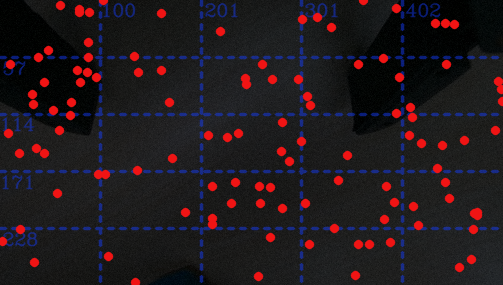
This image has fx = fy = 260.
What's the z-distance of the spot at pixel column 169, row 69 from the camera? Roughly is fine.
0.10 m

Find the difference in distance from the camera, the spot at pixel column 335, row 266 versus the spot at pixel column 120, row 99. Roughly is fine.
0.04 m

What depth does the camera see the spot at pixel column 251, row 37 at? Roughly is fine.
0.09 m

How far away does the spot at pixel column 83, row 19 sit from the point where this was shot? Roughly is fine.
0.09 m

